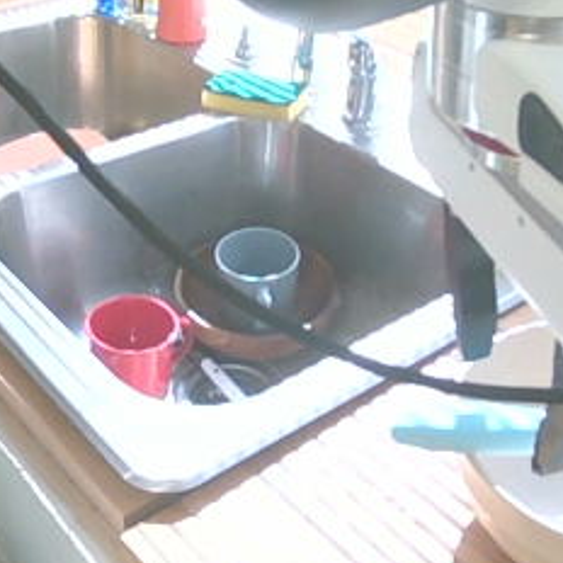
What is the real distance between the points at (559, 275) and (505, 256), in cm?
4.5
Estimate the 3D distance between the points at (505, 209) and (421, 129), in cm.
9.3
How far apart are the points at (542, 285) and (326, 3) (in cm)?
15.3
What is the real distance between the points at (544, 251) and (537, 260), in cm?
0.8
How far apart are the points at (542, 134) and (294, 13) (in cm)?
9.3
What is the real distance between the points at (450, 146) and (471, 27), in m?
0.11
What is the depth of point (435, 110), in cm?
44.2
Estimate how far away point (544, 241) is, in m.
0.36
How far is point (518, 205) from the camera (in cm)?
37.5
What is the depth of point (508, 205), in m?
0.38
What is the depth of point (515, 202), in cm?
37.6
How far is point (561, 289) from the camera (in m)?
0.35
